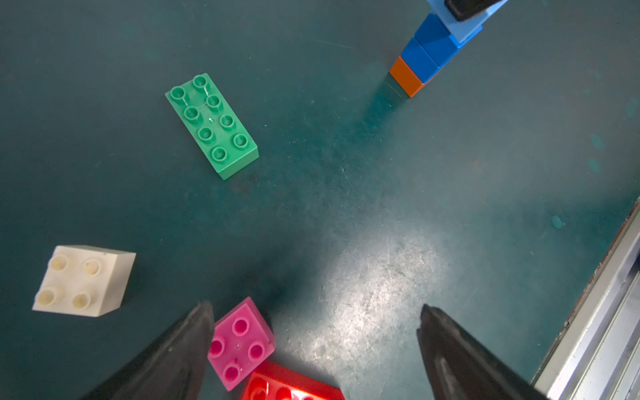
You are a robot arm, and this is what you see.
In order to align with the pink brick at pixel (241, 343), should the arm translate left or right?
left
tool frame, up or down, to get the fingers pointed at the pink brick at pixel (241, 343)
down
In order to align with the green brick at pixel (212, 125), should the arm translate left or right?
left
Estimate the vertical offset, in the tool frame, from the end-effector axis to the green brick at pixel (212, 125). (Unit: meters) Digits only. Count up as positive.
0.059
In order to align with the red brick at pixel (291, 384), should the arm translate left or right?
left
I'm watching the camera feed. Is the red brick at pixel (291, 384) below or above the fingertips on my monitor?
below
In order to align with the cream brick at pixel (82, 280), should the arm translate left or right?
left
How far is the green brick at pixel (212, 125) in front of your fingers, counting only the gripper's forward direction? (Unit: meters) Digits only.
0.092
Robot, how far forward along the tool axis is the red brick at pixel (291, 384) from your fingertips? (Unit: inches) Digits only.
0.3
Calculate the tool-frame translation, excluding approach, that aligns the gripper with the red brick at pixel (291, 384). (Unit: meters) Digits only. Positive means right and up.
-0.016, -0.065
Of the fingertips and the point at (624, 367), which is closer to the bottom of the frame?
the point at (624, 367)
